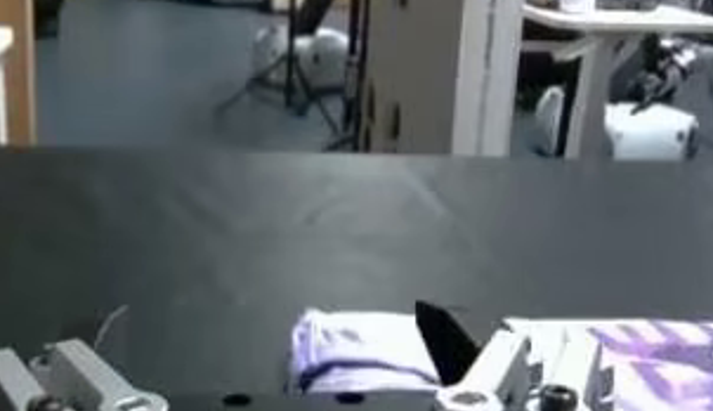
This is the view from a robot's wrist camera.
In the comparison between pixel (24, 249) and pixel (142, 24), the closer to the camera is pixel (24, 249).
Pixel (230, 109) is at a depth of 11.6 ft.
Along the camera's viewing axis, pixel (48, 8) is 15.7 ft out.
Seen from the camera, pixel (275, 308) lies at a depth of 1.5 ft.
